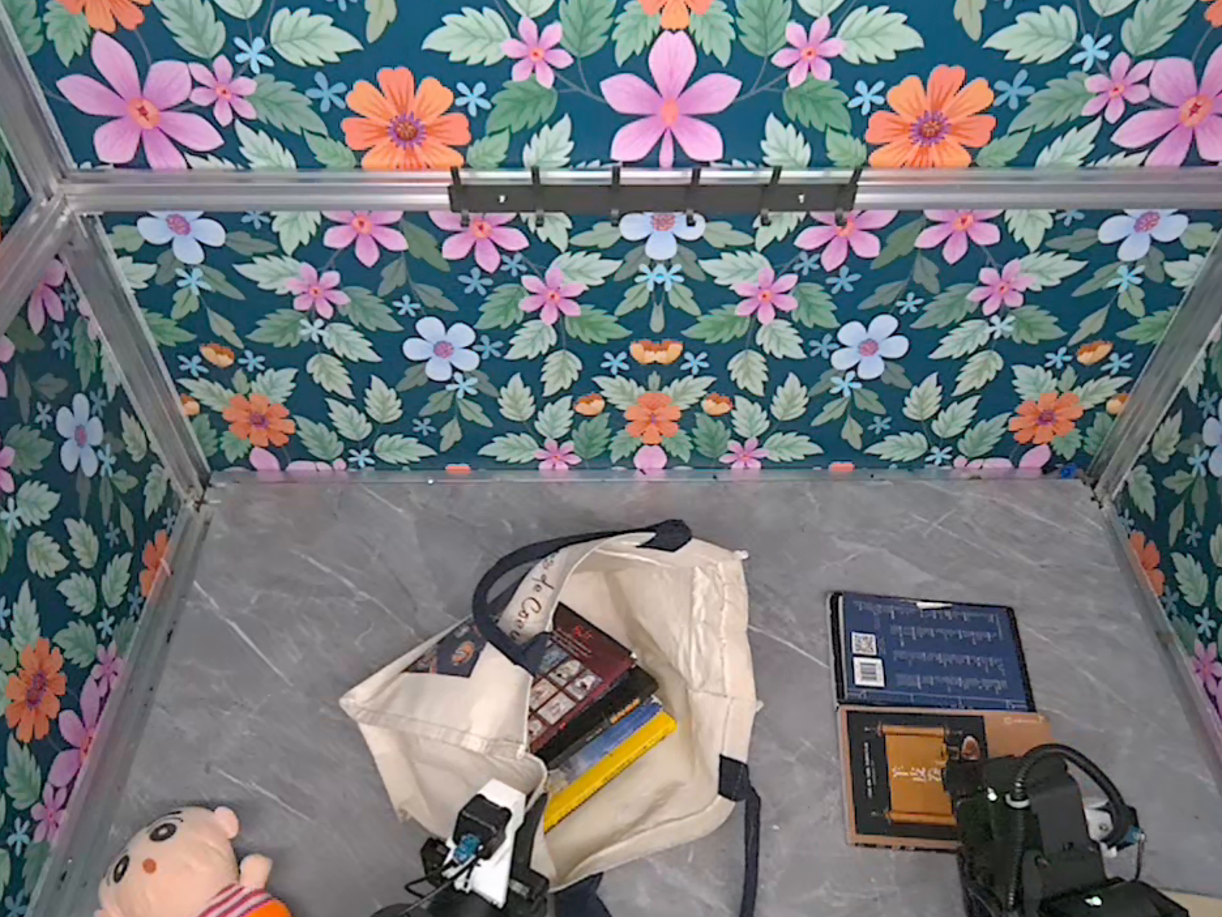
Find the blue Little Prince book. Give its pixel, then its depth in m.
(891, 651), 1.026 m
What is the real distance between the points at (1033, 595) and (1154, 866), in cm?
32.6
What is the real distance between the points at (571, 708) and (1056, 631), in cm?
57.9
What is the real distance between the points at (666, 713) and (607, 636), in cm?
9.8
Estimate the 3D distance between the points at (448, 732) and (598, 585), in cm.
32.3
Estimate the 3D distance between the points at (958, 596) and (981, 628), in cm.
7.3
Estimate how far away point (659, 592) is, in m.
0.948
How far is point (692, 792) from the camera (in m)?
0.904
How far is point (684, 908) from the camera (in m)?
0.885
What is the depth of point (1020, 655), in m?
1.037
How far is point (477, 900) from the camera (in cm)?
70.0
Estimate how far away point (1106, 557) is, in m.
1.146
